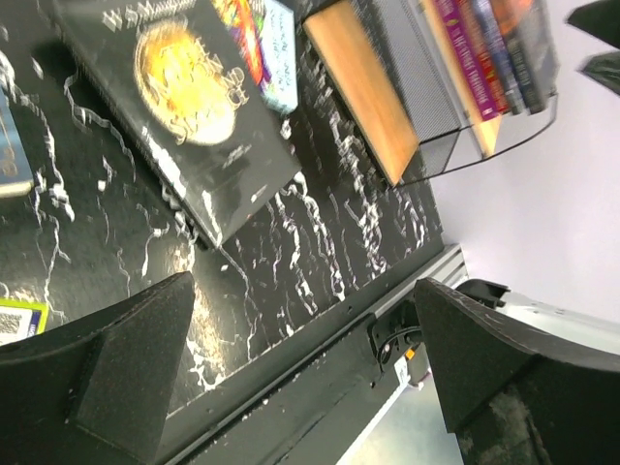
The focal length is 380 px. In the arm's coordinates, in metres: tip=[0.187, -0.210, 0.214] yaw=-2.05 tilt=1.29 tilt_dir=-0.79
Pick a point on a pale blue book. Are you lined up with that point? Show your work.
Pale blue book: pixel (15, 173)
Where the gripper would land if it went straight down: (107, 311)
Error right in the picture ≈ -0.078 m
Error up in the picture ≈ 0.078 m
Picture right, in the arm's axes = (cos(yaw), sin(yaw)) = (cos(-2.05), sin(-2.05)) = (-0.461, -0.887)
Picture up, in the arm's axes = (-sin(yaw), cos(yaw)) = (0.887, -0.461)
Move = error right × picture right + error up × picture up = -0.078 × (-0.461, -0.887) + 0.078 × (0.887, -0.461) = (0.105, 0.033) m
Goal = tip + move = (0.187, -0.210) + (0.105, 0.033) = (0.292, -0.177) m
Distance to move = √(0.105² + 0.033²) = 0.110 m
Lined up (within 0.02 m)? 0.110 ≥ 0.02, so no
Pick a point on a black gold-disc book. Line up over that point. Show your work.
Black gold-disc book: pixel (165, 63)
Where the gripper would land if it went straight down: (107, 311)
Error right in the picture ≈ 0.001 m
Error up in the picture ≈ 0.207 m
Picture right, in the arm's axes = (cos(yaw), sin(yaw)) = (cos(-2.05), sin(-2.05)) = (-0.461, -0.887)
Picture up, in the arm's axes = (-sin(yaw), cos(yaw)) = (0.887, -0.461)
Move = error right × picture right + error up × picture up = 0.001 × (-0.461, -0.887) + 0.207 × (0.887, -0.461) = (0.183, -0.096) m
Goal = tip + move = (0.187, -0.210) + (0.183, -0.096) = (0.370, -0.306) m
Distance to move = √(0.183² + (-0.096)²) = 0.207 m
Lined up to begin with (within 0.02 m)? 0.207 ≥ 0.02, so no
